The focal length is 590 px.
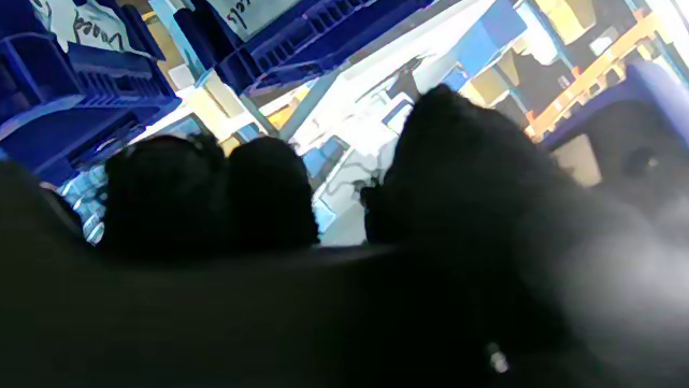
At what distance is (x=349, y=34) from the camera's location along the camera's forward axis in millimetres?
755

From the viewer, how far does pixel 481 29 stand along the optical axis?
1.05 m

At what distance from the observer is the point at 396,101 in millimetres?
902

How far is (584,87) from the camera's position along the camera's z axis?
44.33 inches

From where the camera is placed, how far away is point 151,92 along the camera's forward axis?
1.267ft

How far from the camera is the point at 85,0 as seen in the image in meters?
0.38

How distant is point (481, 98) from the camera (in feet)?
3.30

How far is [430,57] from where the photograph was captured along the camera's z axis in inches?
38.47

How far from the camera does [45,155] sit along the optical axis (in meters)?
0.43
